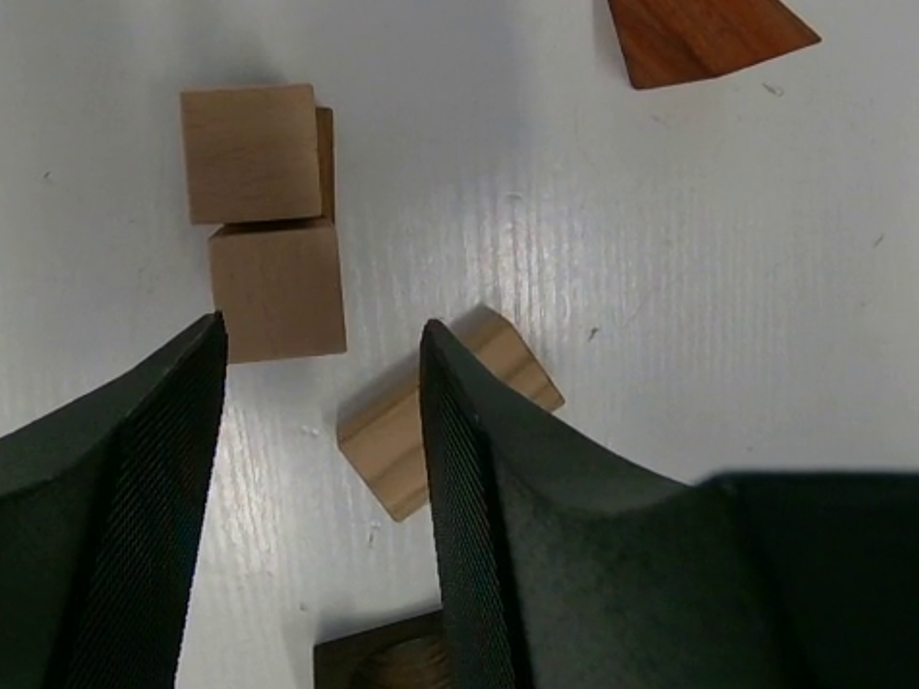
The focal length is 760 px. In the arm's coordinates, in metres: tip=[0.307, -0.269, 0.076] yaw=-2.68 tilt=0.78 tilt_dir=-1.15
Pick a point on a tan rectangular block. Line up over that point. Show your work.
Tan rectangular block: at (250, 138)
Where the gripper would land: (319, 310)
Error right in the picture ~ -0.015 m
Error up in the picture ~ 0.039 m
Picture right, in the arm's axes = (cos(yaw), sin(yaw)) = (cos(-2.68), sin(-2.68)) = (-0.895, -0.445)
Picture up, in the arm's axes = (-sin(yaw), cos(yaw)) = (0.445, -0.895)
Move = error right * picture right + error up * picture up = -0.015 * (-0.895, -0.445) + 0.039 * (0.445, -0.895) = (0.031, -0.028) m
Target = tip + move = (0.307, -0.269) + (0.031, -0.028) = (0.338, -0.297) m
Distance to move = sqrt(0.031**2 + (-0.028)**2) = 0.042 m
Lined up before the move (within 0.02 m)? 0.042 >= 0.02, so no
